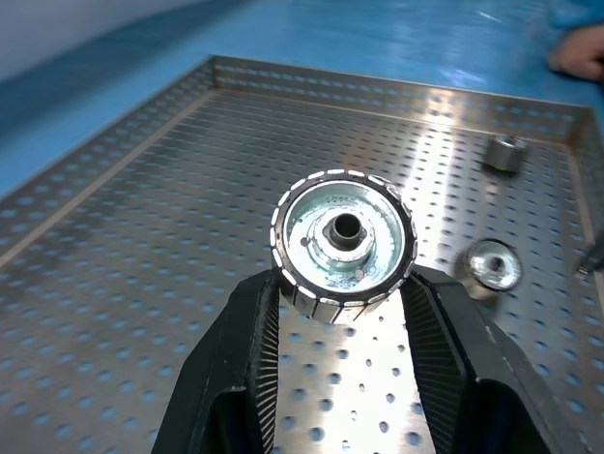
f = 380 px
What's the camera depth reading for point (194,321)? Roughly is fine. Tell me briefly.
Looks like 24 centimetres.
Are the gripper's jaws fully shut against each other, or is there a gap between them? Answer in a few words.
Partly open, with a gap
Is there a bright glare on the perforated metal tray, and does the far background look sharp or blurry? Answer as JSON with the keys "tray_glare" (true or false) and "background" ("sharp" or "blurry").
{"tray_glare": true, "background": "blurry"}
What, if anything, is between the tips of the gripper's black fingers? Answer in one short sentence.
A round, silvery metal part with a hole in its center is between the fingertips.
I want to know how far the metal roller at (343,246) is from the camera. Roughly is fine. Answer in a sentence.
I'd estimate 9 centimetres.
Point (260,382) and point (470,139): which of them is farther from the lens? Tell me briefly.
point (470,139)
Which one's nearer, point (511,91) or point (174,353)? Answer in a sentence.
Pretty sure it's point (174,353).
